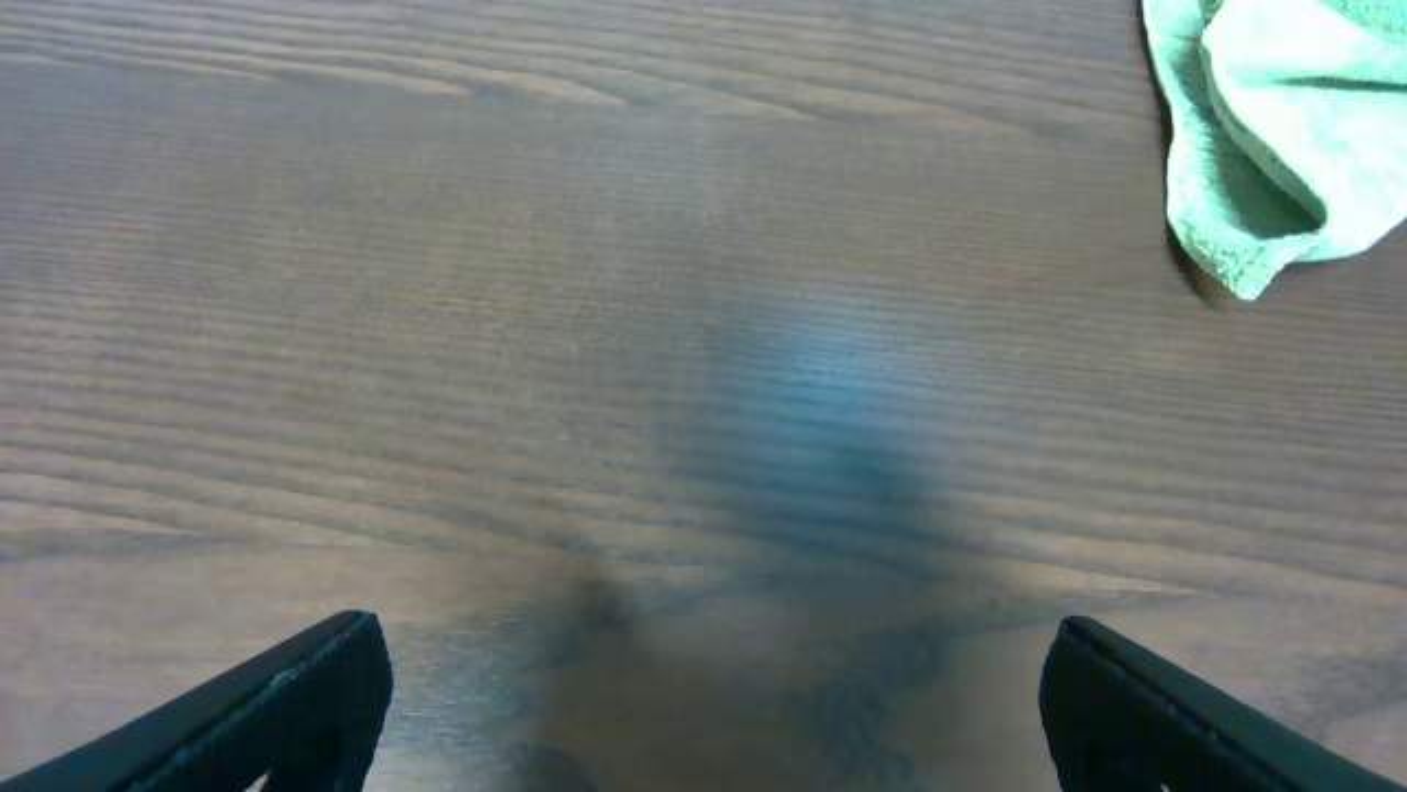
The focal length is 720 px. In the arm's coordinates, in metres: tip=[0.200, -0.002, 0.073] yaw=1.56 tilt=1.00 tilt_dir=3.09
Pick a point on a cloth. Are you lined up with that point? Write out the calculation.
Cloth: at (1282, 69)
Going straight down, the gripper lands at: (684, 726)
Error right in the image ≈ 0.247 m
Error up in the image ≈ 0.255 m
Image right, in the arm's axes = (cos(yaw), sin(yaw)) = (cos(1.56), sin(1.56)) = (0.011, 1.000)
Image up, in the arm's axes = (-sin(yaw), cos(yaw)) = (-1.000, 0.011)
Move = error right * image right + error up * image up = 0.247 * (0.011, 1.000) + 0.255 * (-1.000, 0.011) = (-0.252, 0.250) m
New position = tip + move = (0.200, -0.002) + (-0.252, 0.250) = (-0.052, 0.248) m
Length of the move = sqrt((-0.252)^2 + 0.250^2) = 0.355 m
Lined up (within 0.02 m)? 0.355 >= 0.02, so no
